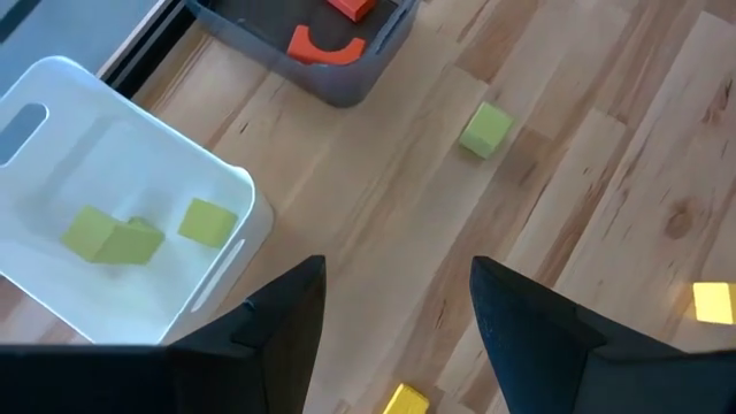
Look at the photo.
Prompt: Who's closer to the camera, the dark grey bin at (345,69) or the white bin at (138,150)?
Response: dark grey bin

Prompt: What's the depth of the green cube at (488,130) in this frame, in cm? Roughly is fine. Digits only.
Response: 30

Prompt: width of the green cube at (488,130), in cm? Roughly is fine. Digits only.
Response: 3

